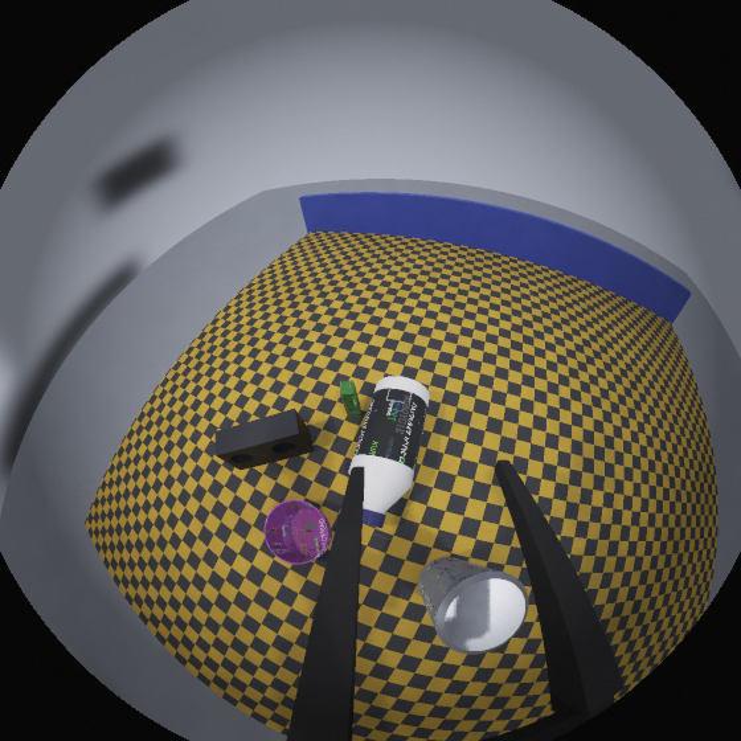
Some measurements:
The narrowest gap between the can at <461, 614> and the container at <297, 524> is 9.1 cm.
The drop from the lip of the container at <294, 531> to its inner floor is 3.2 cm.
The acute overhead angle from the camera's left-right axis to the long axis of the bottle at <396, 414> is 74 degrees.
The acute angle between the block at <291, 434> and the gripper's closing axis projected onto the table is 18 degrees.
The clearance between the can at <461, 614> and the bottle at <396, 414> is 5.8 cm.
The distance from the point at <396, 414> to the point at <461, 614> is 17.6 cm.
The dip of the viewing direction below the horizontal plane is 53 degrees.
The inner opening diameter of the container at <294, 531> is 6.2 cm.
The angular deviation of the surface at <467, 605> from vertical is 90 degrees.
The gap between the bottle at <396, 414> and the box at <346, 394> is 1.5 cm.
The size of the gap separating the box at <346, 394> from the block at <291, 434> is 5.0 cm.
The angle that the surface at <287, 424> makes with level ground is 0 degrees.
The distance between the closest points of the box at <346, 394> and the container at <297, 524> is 11.2 cm.
